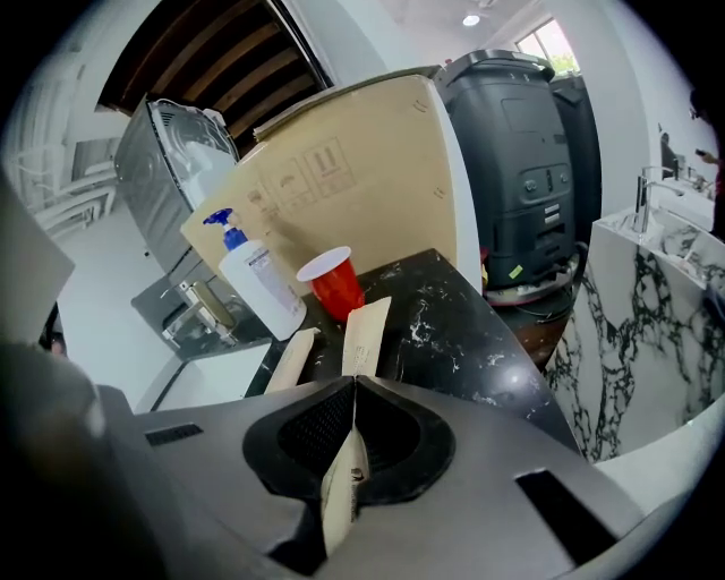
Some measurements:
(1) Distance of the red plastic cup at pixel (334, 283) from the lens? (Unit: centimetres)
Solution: Its depth is about 18.7 centimetres.
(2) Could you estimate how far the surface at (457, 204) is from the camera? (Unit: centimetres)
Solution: It's 40.8 centimetres away.
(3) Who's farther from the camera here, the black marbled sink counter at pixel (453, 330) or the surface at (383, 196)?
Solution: Probably the surface at (383, 196).
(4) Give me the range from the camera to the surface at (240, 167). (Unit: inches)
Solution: Looks like 7.3 inches.
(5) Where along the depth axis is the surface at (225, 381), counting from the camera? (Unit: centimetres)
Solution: Roughly 22.9 centimetres from the viewpoint.
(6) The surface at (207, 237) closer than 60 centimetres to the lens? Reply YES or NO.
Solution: YES
